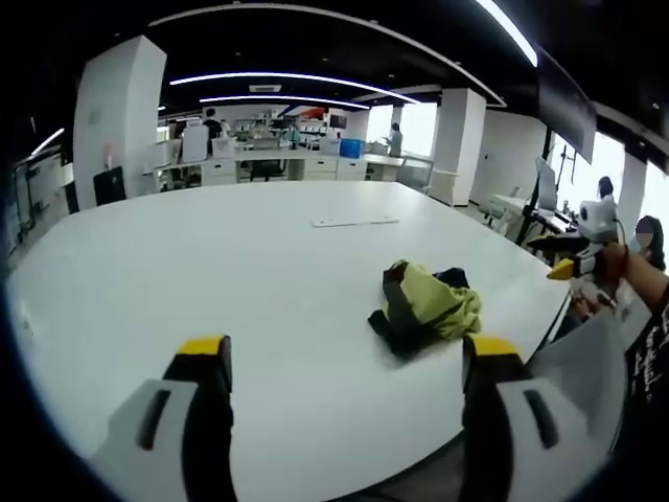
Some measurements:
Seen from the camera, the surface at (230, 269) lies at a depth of 0.4 m.
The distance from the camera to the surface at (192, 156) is 1.8 m.
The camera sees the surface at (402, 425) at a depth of 0.2 m.
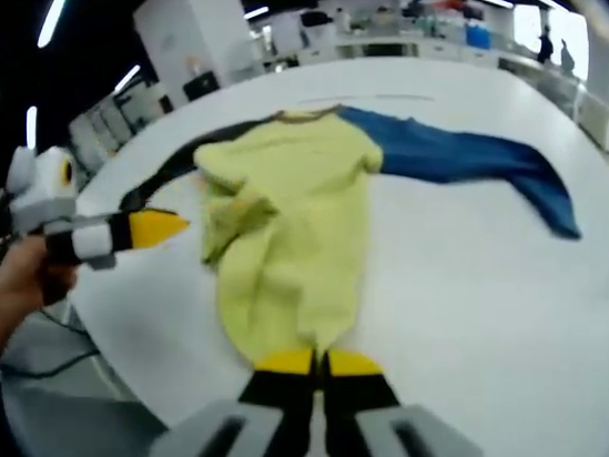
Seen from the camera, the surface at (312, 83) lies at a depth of 0.6 m.
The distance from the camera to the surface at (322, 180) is 0.2 m.
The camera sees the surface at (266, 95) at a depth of 0.6 m.
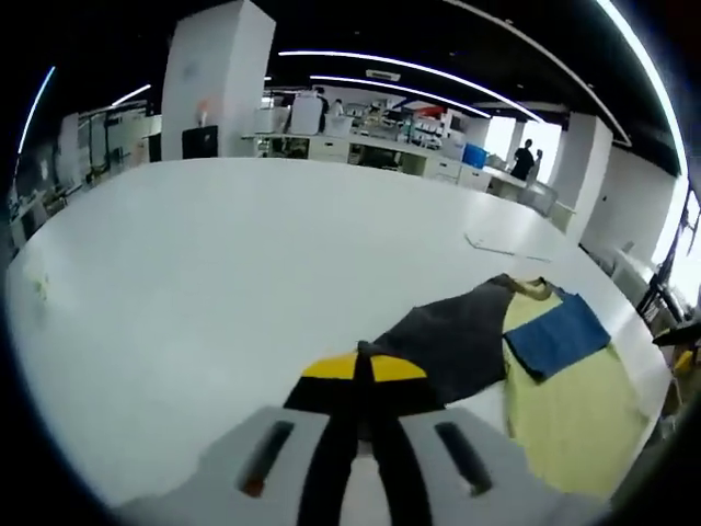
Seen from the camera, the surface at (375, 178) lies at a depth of 0.8 m.
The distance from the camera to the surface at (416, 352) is 0.2 m.
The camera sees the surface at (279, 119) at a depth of 2.0 m.
